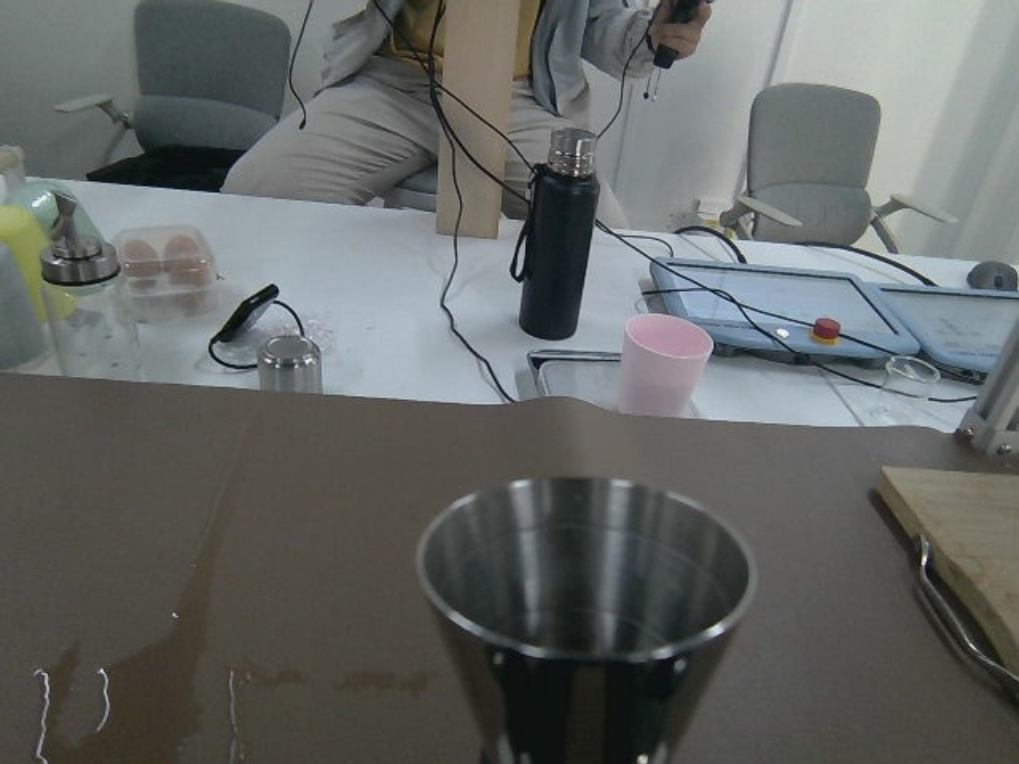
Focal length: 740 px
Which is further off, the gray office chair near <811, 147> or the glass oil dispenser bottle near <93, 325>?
The gray office chair
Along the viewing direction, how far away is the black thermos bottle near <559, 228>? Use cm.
79.4cm
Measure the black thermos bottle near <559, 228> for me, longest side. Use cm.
23.3cm
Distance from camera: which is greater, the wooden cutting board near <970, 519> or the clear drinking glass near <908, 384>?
The clear drinking glass
